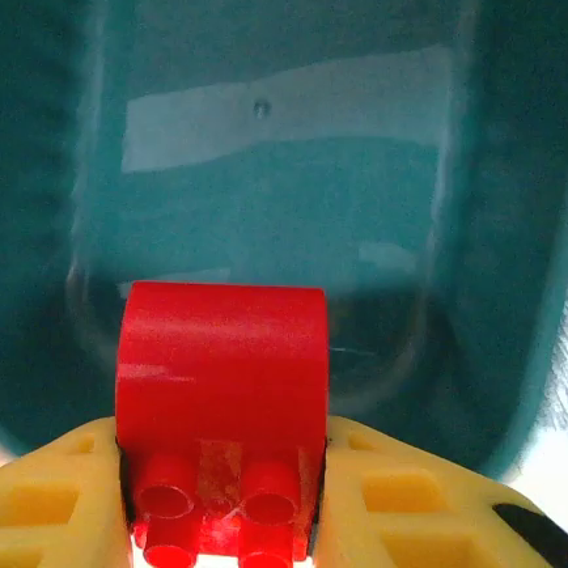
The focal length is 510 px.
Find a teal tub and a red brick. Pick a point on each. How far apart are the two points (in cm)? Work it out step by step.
Teal tub: at (275, 110), depth ≈ 18.4 cm
Red brick: at (220, 371), depth ≈ 7.4 cm
Offset across the image ≈ 7.2 cm
Depth offset = 18.4 - 7.4 = 11.0 cm
Total distance = √(offset across the image² + depth offset²) = √(7.2² + 11.0²) = 13.1 cm
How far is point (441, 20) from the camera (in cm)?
17.0
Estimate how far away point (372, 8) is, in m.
0.174
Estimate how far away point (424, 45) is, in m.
0.172
